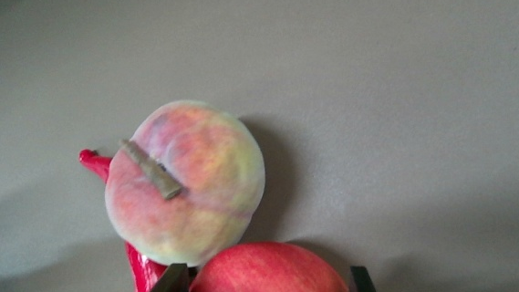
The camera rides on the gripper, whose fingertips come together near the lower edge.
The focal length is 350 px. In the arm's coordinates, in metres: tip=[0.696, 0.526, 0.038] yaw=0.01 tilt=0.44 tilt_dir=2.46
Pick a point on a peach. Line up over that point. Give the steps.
Peach: pixel (199, 144)
Where the gripper would land: (271, 279)
Error right in the image ≈ -0.020 m
Error up in the image ≈ 0.061 m
Image right, in the arm's axes = (cos(yaw), sin(yaw)) = (cos(0.01), sin(0.01)) = (1.000, 0.010)
Image up, in the arm's axes = (-sin(yaw), cos(yaw)) = (-0.010, 1.000)
Move = error right × image right + error up × image up = -0.020 × (1.000, 0.010) + 0.061 × (-0.010, 1.000) = (-0.021, 0.061) m
Goal = tip + move = (0.696, 0.526) + (-0.021, 0.061) = (0.675, 0.587) m
Length of the move = √((-0.021)² + 0.061²) = 0.065 m
Lined up before moving (within 0.02 m)? 0.065 ≥ 0.02, so no
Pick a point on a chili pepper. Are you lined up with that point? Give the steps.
Chili pepper: pixel (147, 272)
Where the gripper would land: (271, 279)
Error right in the image ≈ -0.070 m
Error up in the image ≈ 0.001 m
Image right, in the arm's axes = (cos(yaw), sin(yaw)) = (cos(0.01), sin(0.01)) = (1.000, 0.010)
Image up, in the arm's axes = (-sin(yaw), cos(yaw)) = (-0.010, 1.000)
Move = error right × image right + error up × image up = -0.070 × (1.000, 0.010) + 0.001 × (-0.010, 1.000) = (-0.070, 0.000) m
Goal = tip + move = (0.696, 0.526) + (-0.070, 0.000) = (0.626, 0.526) m
Length of the move = √((-0.070)² + 0.000²) = 0.070 m
Lined up (within 0.02 m)? 0.070 ≥ 0.02, so no
